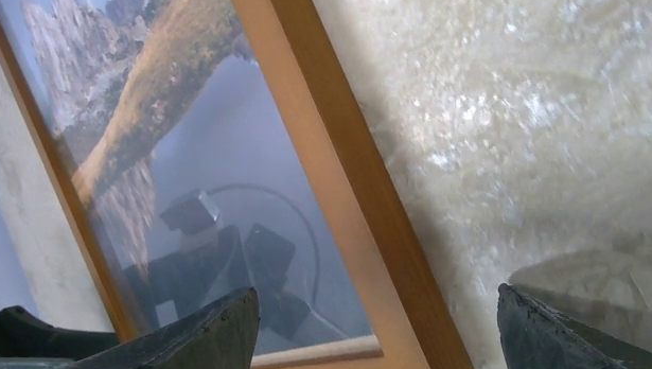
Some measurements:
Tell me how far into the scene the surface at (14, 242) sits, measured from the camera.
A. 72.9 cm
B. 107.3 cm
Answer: A
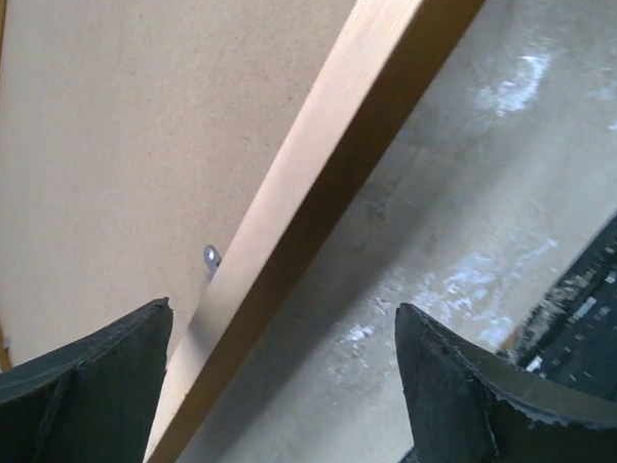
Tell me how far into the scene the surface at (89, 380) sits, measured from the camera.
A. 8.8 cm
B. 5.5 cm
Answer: A
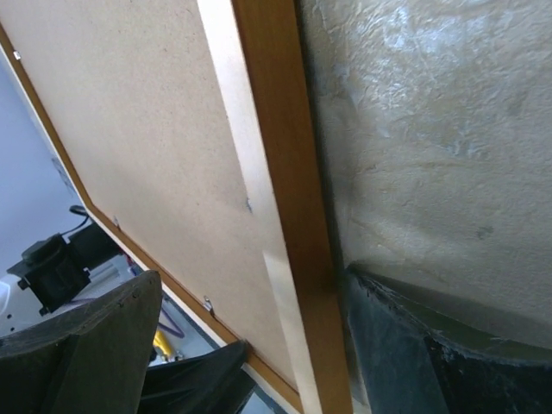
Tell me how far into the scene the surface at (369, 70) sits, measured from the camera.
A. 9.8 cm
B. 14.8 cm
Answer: A
